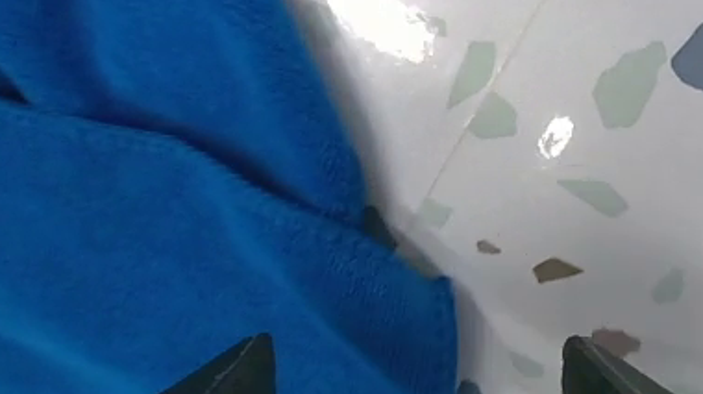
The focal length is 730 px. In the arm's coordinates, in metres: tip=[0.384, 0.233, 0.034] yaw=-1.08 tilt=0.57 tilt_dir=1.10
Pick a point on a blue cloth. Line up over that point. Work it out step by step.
Blue cloth: pixel (89, 180)
Where the gripper would land: (444, 316)
Error right in the image ≈ -0.089 m
Error up in the image ≈ 0.025 m
Image right, in the arm's axes = (cos(yaw), sin(yaw)) = (cos(-1.08), sin(-1.08)) = (0.471, -0.882)
Image up, in the arm's axes = (-sin(yaw), cos(yaw)) = (0.882, 0.471)
Move = error right * image right + error up * image up = -0.089 * (0.471, -0.882) + 0.025 * (0.882, 0.471) = (-0.020, 0.090) m
Target = tip + move = (0.384, 0.233) + (-0.020, 0.090) = (0.364, 0.323) m
Length of the move = sqrt((-0.020)^2 + 0.090^2) = 0.092 m
Lined up to begin with (within 0.02 m)? 0.092 >= 0.02, so no
